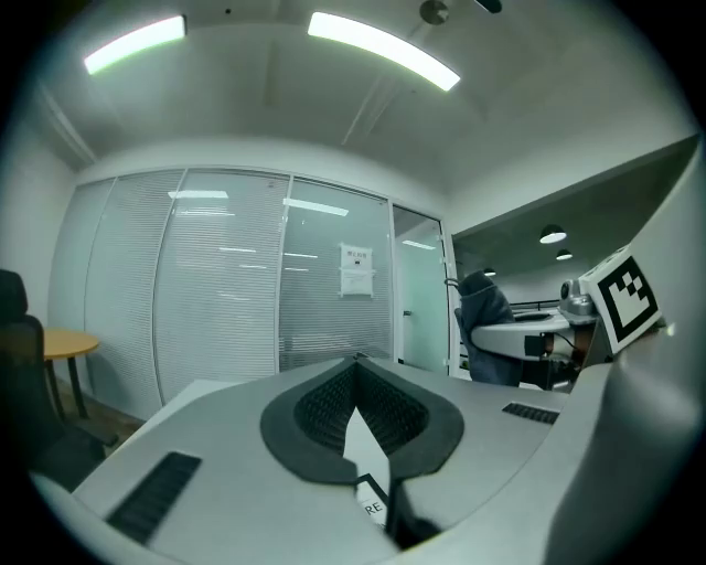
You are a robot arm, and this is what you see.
I want the one farther from the camera, pixel [346, 343] or pixel [431, 292]. Answer: pixel [431, 292]
Does pixel [342, 166] sit beyond the 4 m mark from the camera? (Y/N) Answer: N
Looking at this photo, is pixel [225, 157] or pixel [393, 146] farther from where the picture was taken? Answer: pixel [393, 146]
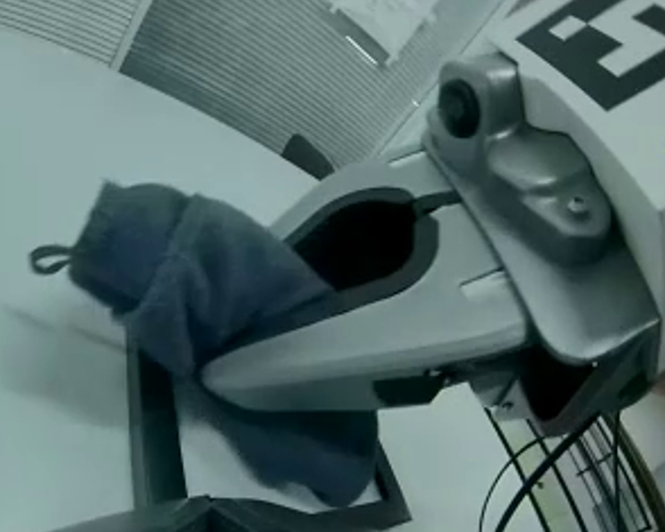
I want the one farther from the camera, pixel [206, 304] or pixel [93, 93]. Answer: pixel [93, 93]
Does pixel [161, 356] sit beyond the 0.23 m mark from the camera? (Y/N) Answer: N
Looking at this photo, is pixel [78, 148] or pixel [505, 288] farther from where the picture was taken? Answer: pixel [78, 148]
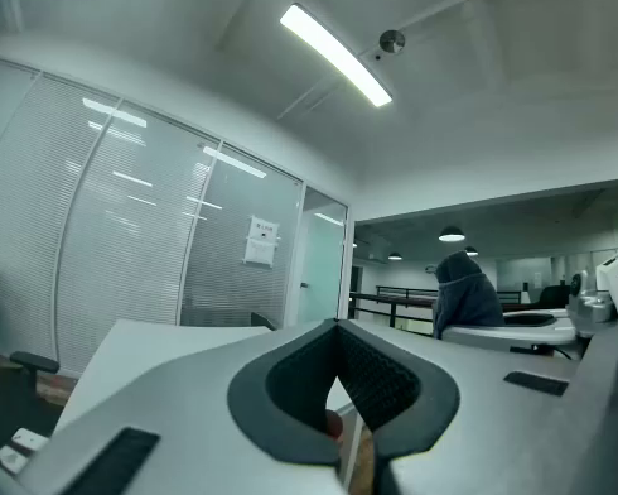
I want the one farther from the camera, pixel [411, 126] or pixel [473, 137]. Answer: pixel [411, 126]
Does pixel [278, 321] sit beyond the 1 m mark from the camera? (Y/N) Answer: Y
Looking at this photo, is pixel [223, 157] or pixel [317, 113] farther from where the picture was taken? Answer: pixel [317, 113]
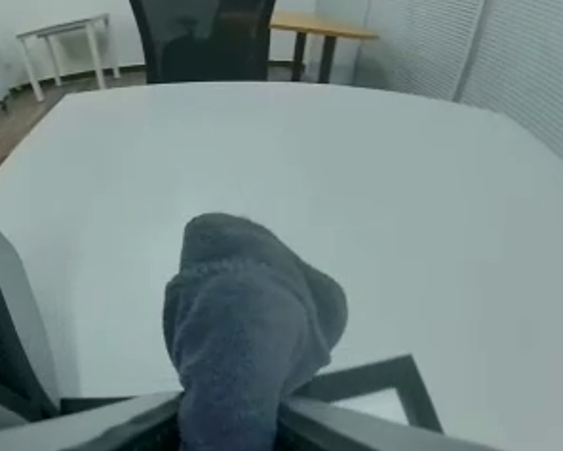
I want the one farther from the camera, pixel [156, 94] or pixel [219, 313]. Answer: pixel [156, 94]
Does pixel [86, 259] sit beyond the 0.1 m mark from the camera? (Y/N) Answer: Y
Looking at this photo, is pixel [116, 301] or pixel [137, 12] farther from where the picture was taken? Answer: pixel [137, 12]
